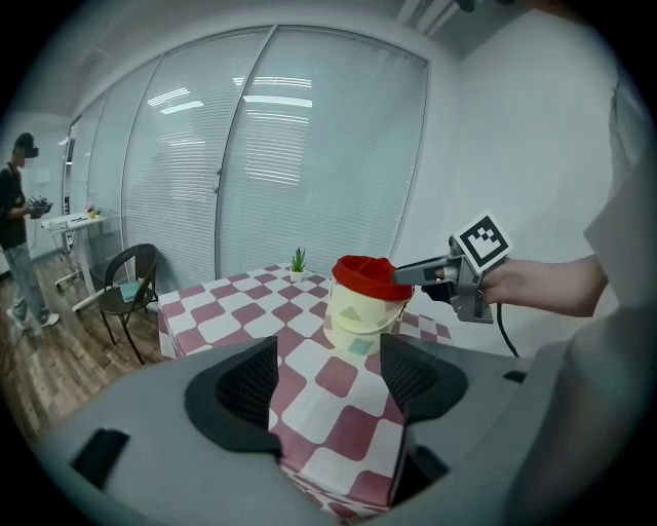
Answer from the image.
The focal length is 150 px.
Q1. does the surface at (348, 215) exceed 300 millimeters in distance from the camera
True or false?
A1. true

Q2. Length of the straight line joining the surface at (329, 358) and the surface at (425, 344)? Measure in millimetres. Tell me briefly.
A2. The 3D distance between the surface at (329, 358) and the surface at (425, 344) comes to 309 millimeters.

Q3. Give the depth of the surface at (408, 193) relative to the camera. Measure in millimetres. Tell me briefly.
A3. The surface at (408, 193) is at a depth of 803 millimeters.

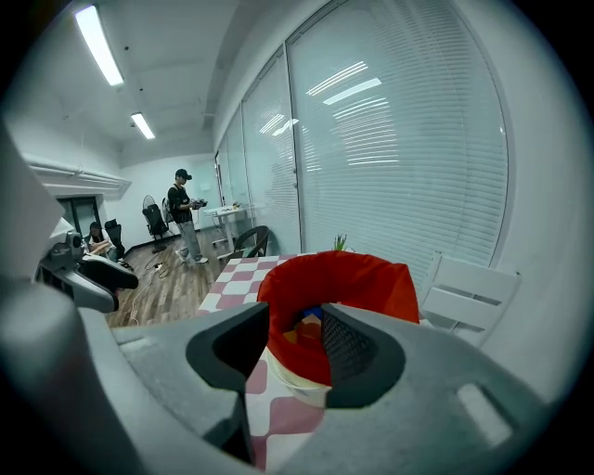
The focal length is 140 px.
Q4. does the surface at (356, 168) exceed 500 millimeters in distance from the camera
True or false?
A4. true

Q5. Length of the straight line joining the surface at (198, 145) and the surface at (263, 132)? Measure in millimetres. Tell me briefly.
A5. The 3D distance between the surface at (198, 145) and the surface at (263, 132) comes to 3166 millimeters.

Q6. Give the depth of the surface at (247, 131) relative to the camera. Measure in millimetres. Tell me briefly.
A6. The surface at (247, 131) is at a depth of 1437 millimeters.

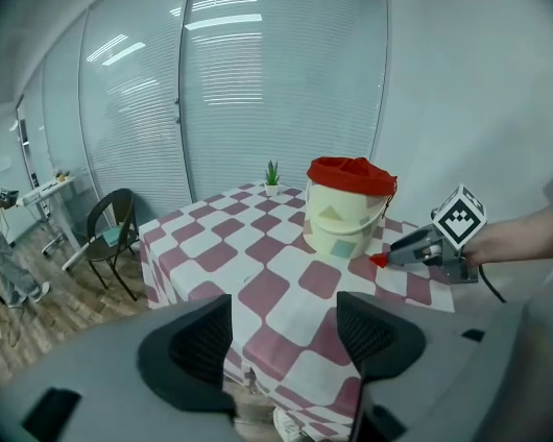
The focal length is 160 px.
Q7. does the surface at (320, 149) exceed 1000 millimeters in distance from the camera
True or false?
A7. false

Q8. Length of the straight line joining the surface at (389, 95) and the surface at (220, 217)? Measure in millimetres. Tell me briefly.
A8. The 3D distance between the surface at (389, 95) and the surface at (220, 217) comes to 979 millimeters.

Q9. Give the depth of the surface at (405, 215) relative to the camera. Measure in millimetres. Tell me briefly.
A9. The surface at (405, 215) is at a depth of 810 millimeters.

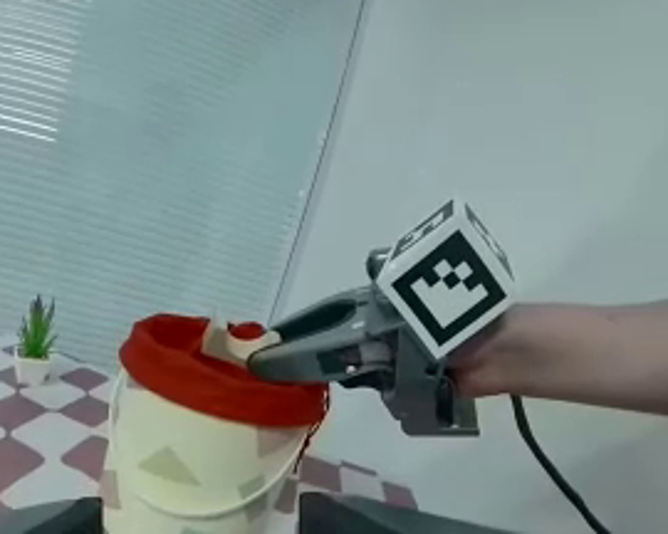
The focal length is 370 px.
Q10. does the surface at (350, 268) exceed 400 millimeters in distance from the camera
True or false?
A10. true

Q11. Length of the straight line joining the surface at (429, 386) and the surface at (350, 268)? Measure in millimetres. Tell me briefly.
A11. The 3D distance between the surface at (429, 386) and the surface at (350, 268) comes to 782 millimeters.

Q12. Give the depth of the surface at (456, 458) relative to the camera. Measure in millimetres. Tell me briefly.
A12. The surface at (456, 458) is at a depth of 741 millimeters.

